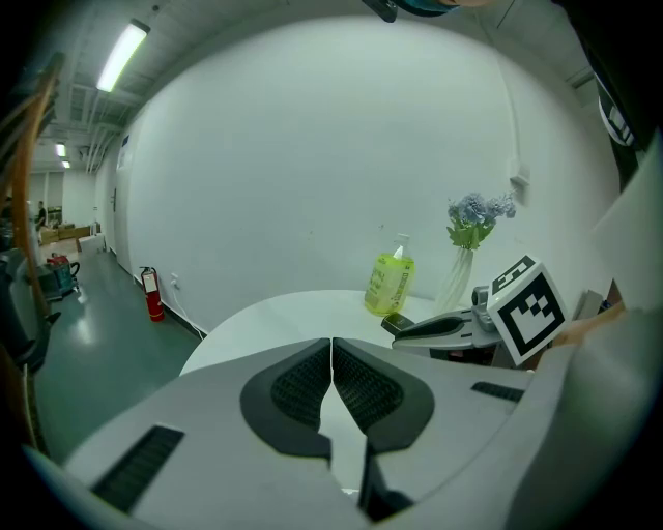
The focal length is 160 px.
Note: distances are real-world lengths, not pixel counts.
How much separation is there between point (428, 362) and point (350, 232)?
0.502m

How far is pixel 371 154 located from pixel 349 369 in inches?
23.39

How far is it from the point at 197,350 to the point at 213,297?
750 millimetres

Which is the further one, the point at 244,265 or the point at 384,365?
the point at 244,265

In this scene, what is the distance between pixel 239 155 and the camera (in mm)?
561

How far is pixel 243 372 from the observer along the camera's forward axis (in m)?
0.057

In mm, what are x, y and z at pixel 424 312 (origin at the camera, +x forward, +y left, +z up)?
(426, -292, -155)

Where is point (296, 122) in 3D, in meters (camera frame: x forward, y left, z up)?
(0.485, 0.127, 0.546)

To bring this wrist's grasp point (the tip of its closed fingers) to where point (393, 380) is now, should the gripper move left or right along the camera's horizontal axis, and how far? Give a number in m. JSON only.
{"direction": "right", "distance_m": 0.019}

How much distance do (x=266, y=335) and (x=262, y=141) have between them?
0.713 m

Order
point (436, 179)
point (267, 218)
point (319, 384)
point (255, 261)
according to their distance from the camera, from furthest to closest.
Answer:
point (255, 261), point (267, 218), point (436, 179), point (319, 384)

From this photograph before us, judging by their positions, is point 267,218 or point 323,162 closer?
point 323,162

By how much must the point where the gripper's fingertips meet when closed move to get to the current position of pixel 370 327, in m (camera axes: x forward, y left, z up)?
(0.216, -0.083, -0.092)

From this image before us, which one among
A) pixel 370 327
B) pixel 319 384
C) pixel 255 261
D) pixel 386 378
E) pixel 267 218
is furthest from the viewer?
pixel 255 261

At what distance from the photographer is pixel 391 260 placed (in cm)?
34.2

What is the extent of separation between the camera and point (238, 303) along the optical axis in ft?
2.374

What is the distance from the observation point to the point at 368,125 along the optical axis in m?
0.442

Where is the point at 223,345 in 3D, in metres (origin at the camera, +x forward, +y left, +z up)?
(0.203, 0.168, -0.132)

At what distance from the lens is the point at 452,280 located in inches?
14.31

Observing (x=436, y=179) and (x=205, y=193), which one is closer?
(x=436, y=179)

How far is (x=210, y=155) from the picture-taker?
23.26 inches

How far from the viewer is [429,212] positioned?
1.538 feet

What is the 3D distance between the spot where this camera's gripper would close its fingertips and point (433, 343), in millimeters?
122

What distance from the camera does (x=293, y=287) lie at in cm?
63.0

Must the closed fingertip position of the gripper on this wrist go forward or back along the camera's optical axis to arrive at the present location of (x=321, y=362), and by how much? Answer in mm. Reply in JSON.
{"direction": "back", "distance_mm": 22}

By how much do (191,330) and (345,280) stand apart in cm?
129.9

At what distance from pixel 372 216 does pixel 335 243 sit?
161 millimetres
